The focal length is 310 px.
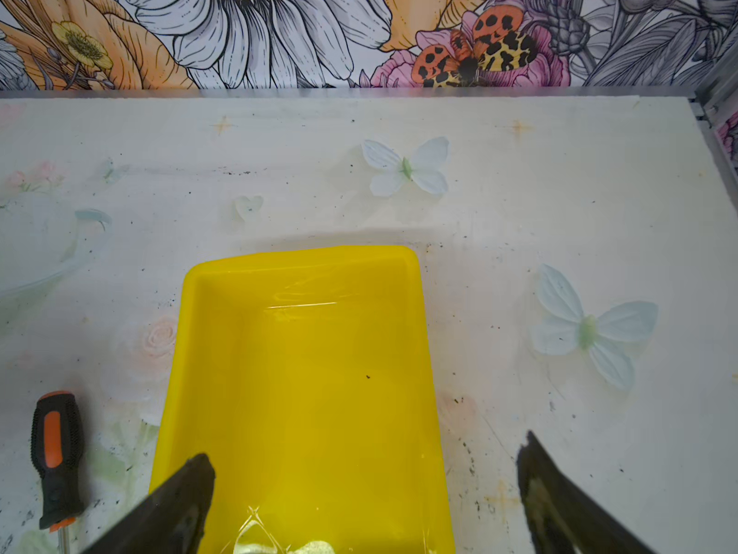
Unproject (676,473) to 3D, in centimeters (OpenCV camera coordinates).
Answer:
(23.2, 13.8, 22.9)

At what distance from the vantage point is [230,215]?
34.7 centimetres

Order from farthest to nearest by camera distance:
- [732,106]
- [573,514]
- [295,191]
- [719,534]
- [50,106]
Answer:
[50,106]
[732,106]
[295,191]
[719,534]
[573,514]

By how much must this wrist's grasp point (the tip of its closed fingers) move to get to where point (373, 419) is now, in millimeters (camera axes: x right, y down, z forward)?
(6, 56, 160)

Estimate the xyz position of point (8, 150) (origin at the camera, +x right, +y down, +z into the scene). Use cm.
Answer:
(-48.0, -15.8, 41.6)

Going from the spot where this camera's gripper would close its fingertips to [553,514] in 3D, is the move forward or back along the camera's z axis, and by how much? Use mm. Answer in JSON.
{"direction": "back", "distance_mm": 20}

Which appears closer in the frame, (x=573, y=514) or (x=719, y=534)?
(x=573, y=514)

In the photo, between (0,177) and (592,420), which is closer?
(592,420)

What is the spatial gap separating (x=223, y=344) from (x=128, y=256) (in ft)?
0.565

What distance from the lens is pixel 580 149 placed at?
36.0 centimetres

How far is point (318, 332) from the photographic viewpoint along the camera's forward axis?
0.930 ft

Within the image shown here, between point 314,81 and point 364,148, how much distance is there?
0.152 meters

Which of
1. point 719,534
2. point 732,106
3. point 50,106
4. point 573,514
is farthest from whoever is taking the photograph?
point 50,106

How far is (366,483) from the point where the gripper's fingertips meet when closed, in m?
0.171

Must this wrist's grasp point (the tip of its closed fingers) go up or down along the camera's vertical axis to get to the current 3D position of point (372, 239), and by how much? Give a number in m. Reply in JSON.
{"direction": "up", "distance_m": 0.089}

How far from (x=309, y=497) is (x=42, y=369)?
0.922 ft

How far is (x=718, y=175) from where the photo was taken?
335 mm

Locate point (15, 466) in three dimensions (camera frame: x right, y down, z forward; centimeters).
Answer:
(-30.4, 15.2, 25.7)

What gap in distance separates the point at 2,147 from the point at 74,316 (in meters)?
0.300

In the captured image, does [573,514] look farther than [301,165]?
No

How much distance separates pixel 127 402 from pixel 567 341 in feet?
1.295

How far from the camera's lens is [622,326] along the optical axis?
0.904 ft

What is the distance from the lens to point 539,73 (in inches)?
16.57

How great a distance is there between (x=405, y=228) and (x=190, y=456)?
25.9 centimetres

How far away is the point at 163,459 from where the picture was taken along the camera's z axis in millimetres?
189

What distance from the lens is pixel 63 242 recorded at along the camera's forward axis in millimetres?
346

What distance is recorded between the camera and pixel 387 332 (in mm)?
280
